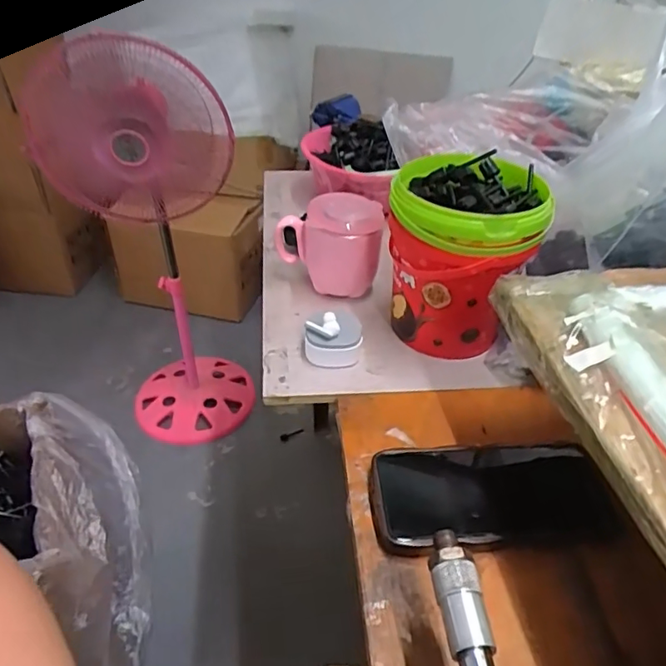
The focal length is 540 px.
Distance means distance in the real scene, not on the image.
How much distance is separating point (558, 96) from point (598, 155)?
0.693 ft

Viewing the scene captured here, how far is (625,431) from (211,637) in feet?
3.318

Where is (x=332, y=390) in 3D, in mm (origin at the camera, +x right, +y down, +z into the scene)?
(0, 50, 478)

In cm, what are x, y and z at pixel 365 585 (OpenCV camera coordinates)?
(2.1, 16.0, 34.6)

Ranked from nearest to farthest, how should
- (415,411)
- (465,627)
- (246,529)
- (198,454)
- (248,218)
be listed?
(465,627)
(415,411)
(246,529)
(198,454)
(248,218)

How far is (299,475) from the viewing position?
125.6 cm

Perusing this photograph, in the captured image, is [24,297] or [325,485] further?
[24,297]

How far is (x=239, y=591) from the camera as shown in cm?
109.1

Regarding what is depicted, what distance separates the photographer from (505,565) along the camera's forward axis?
355mm

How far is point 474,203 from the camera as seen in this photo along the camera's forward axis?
439mm

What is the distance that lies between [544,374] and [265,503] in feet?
3.248

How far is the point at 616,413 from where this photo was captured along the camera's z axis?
0.279 m

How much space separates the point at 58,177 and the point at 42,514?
2.102 ft

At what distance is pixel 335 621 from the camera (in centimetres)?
104.1

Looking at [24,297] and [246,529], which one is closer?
[246,529]

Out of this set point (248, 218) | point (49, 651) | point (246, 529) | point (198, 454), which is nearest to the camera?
point (49, 651)

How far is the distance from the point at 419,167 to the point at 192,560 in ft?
3.141

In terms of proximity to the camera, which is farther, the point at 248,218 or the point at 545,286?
the point at 248,218

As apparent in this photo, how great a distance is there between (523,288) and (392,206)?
14.9cm

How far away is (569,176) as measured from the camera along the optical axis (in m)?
0.530

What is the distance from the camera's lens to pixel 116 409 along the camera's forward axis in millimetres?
1412

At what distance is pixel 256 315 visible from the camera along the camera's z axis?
1.690 meters

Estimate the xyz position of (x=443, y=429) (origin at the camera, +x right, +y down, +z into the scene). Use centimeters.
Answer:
(9.1, 8.0, 44.7)
